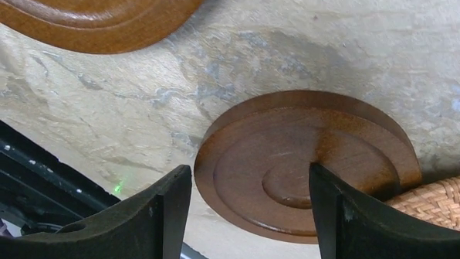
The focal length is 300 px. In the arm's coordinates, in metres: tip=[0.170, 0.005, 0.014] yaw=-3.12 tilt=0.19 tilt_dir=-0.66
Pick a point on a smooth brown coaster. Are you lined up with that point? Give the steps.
Smooth brown coaster: at (258, 149)
Going straight down, the gripper lands at: (249, 170)
Offset right in the image ≈ 0.004 m
Offset up in the image ≈ 0.018 m
Image right, in the arm's axes = (cos(yaw), sin(yaw)) = (cos(-3.12), sin(-3.12)) = (-1.000, -0.022)
Image up, in the arm's axes = (-sin(yaw), cos(yaw)) = (0.022, -1.000)
Move = offset right × image right + offset up × image up = 0.004 × (-1.000, -0.022) + 0.018 × (0.022, -1.000) = (-0.004, -0.018) m
Goal = tip + move = (0.170, 0.005) + (-0.004, -0.018) = (0.166, -0.013) m
Distance to move = √((-0.004)² + (-0.018)²) = 0.018 m
Lined up (within 0.02 m)? 0.018 < 0.02, so yes
